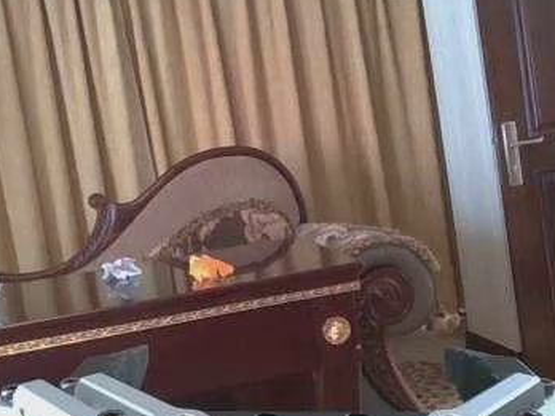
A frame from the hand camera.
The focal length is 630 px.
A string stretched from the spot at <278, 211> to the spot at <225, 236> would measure 0.2 m.
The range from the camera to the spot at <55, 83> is 2.9 m.
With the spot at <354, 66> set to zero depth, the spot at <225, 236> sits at -0.9 m.
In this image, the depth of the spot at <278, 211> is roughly 2.3 m.
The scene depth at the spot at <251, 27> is 3.1 m.
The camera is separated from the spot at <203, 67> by 3.0 m.
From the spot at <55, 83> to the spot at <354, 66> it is 1.5 m.
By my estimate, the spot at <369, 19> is 3.2 m from the camera.
